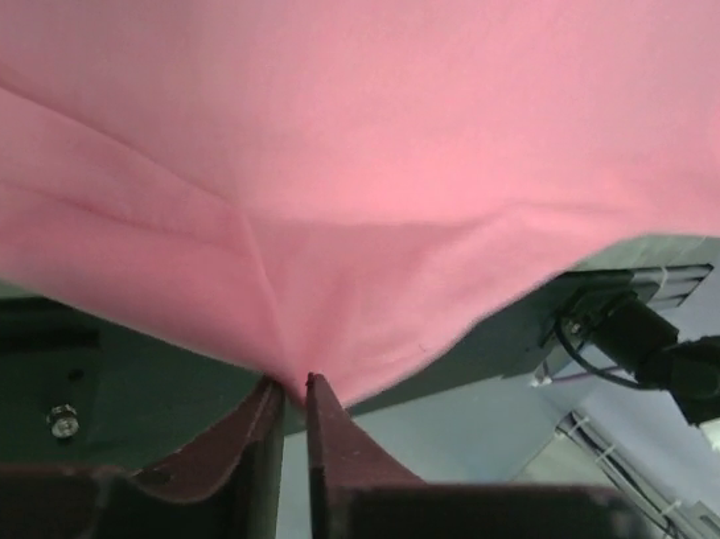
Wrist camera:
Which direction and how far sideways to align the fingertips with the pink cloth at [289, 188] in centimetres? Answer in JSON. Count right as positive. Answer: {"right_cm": -0.6}
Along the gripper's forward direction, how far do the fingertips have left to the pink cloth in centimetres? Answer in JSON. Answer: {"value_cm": 8.6}
